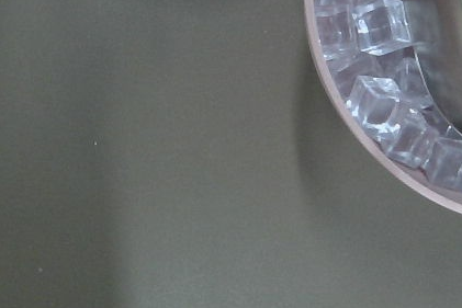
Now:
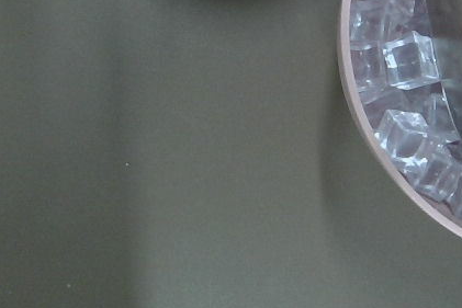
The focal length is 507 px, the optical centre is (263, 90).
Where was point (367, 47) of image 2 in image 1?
[336, 12]
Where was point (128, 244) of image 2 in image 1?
[101, 225]
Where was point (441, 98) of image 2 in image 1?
[414, 62]
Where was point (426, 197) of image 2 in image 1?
[400, 165]
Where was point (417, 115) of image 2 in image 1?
[389, 81]
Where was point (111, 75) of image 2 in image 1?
[75, 52]
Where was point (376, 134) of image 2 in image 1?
[348, 101]
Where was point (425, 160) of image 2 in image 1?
[398, 126]
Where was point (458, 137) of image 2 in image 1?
[431, 102]
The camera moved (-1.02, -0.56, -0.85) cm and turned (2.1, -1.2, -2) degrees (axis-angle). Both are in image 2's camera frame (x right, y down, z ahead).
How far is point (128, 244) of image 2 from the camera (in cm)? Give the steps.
In image 1: (101, 225)
Lens distortion: small
Corrected for the turn = (101, 225) rotated by (-2.1, 1.2, 2) degrees = (106, 239)
Parallax in x = 106 - 128 = -22 px
Pixels from centre = 106 - 263 = -157 px
Depth = (focal length * move right - pixels from centre * move ahead) / parallax = (507 * (-1.02) - (-157) * (-0.85)) / (-22) = (-517.14 - 133.45) / (-22) = -650.59 / (-22) = 29.6 cm
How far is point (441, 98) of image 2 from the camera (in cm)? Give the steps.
In image 1: (414, 62)
Lens distortion: small
Corrected for the turn = (414, 62) rotated by (-2.1, 1.2, 2) degrees = (426, 86)
Parallax in x = 426 - 441 = -15 px
Pixels from centre = 426 - 263 = 163 px
Depth = (focal length * move right - pixels from centre * move ahead) / parallax = (507 * (-1.02) - 163 * (-0.85)) / (-15) = (-517.14 - (-138.55)) / (-15) = -378.59 / (-15) = 25.2 cm
